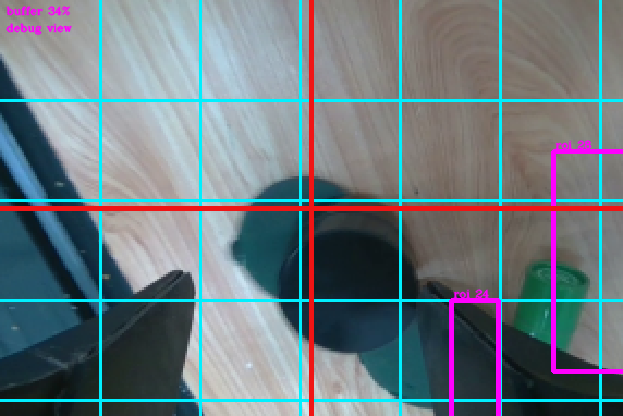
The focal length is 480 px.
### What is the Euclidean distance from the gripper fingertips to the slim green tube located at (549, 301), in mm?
Around 78 mm.

